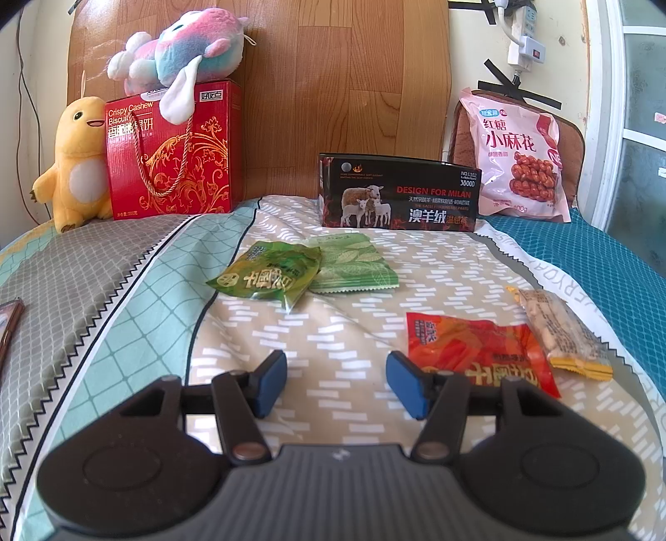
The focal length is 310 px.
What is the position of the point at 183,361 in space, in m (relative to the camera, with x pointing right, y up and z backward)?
(-0.086, -0.041, -0.150)

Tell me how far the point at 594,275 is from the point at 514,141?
10.67 inches

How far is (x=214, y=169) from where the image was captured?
387mm

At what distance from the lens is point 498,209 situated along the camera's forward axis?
0.444 meters

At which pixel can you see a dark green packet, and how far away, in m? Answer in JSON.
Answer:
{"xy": [267, 280], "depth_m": 0.215}

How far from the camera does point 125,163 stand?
351mm

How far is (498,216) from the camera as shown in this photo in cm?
43.7

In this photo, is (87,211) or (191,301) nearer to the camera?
(191,301)

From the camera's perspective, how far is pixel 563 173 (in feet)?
1.749

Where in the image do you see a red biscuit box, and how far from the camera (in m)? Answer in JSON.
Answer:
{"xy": [171, 154], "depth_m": 0.362}

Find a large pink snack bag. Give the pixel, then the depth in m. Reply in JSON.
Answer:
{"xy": [516, 158], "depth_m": 0.420}

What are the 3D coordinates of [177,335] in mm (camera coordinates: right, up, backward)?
(-96, -29, -164)

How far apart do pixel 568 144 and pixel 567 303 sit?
534 mm

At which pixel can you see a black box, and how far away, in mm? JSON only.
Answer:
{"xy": [398, 198], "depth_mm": 345}

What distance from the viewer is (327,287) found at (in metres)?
0.220

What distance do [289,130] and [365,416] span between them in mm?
470

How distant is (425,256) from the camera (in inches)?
11.46

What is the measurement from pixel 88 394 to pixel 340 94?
20.12 inches

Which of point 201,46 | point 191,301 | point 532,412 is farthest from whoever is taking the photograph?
point 201,46

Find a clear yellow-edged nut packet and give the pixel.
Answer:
(558,329)

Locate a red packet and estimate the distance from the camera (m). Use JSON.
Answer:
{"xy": [479, 354], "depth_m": 0.159}

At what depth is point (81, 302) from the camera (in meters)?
0.184

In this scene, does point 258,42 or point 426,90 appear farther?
point 426,90
